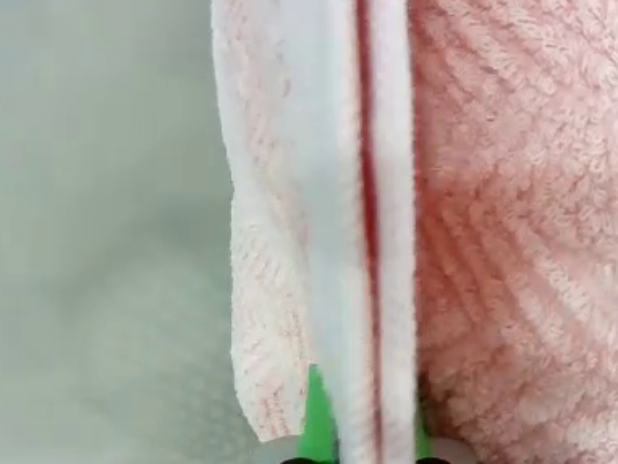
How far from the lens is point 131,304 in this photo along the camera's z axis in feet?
1.709

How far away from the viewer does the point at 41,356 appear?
1.659ft

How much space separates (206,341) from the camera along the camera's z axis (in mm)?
547

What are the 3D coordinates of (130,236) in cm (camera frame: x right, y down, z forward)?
(-16.1, 0.4, 51.1)

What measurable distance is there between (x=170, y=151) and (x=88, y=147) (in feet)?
0.243

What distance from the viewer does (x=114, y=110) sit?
487 mm

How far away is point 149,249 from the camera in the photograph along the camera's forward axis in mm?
518

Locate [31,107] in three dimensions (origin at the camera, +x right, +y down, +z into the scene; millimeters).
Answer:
(-243, -110, 467)

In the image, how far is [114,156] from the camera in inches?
19.46

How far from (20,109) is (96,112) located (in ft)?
0.229

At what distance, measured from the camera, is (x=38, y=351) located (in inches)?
19.84

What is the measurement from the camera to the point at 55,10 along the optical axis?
457mm

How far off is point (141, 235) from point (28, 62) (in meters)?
0.187

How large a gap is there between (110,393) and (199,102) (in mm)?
286

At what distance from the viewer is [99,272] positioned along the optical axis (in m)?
0.508

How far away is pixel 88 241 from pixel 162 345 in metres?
0.120

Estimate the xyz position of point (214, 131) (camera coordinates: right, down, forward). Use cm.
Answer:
(-8.5, -9.0, 51.4)
